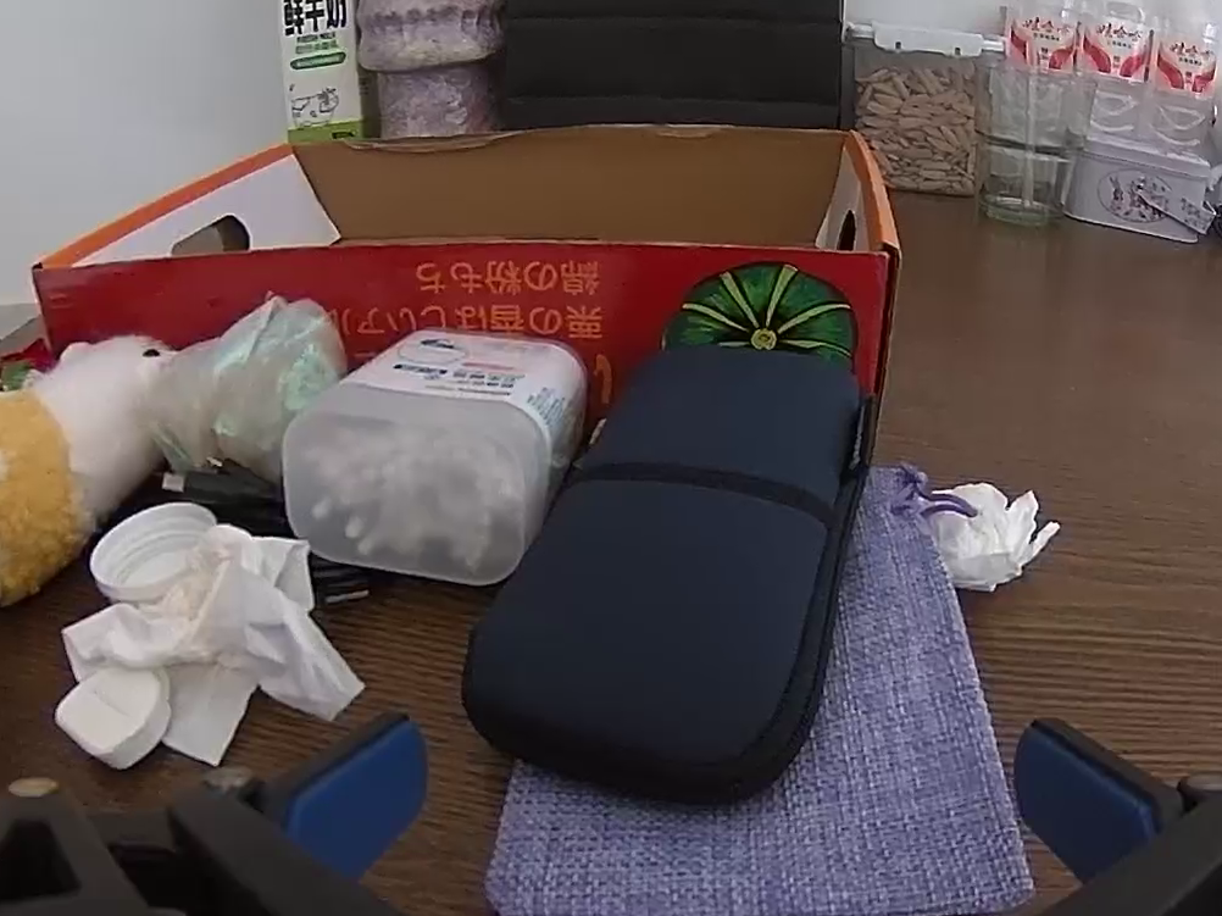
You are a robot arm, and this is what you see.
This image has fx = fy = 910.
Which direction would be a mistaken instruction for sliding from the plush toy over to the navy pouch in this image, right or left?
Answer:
left
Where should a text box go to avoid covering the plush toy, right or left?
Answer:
right
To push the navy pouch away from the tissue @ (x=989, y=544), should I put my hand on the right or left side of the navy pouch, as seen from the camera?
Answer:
right
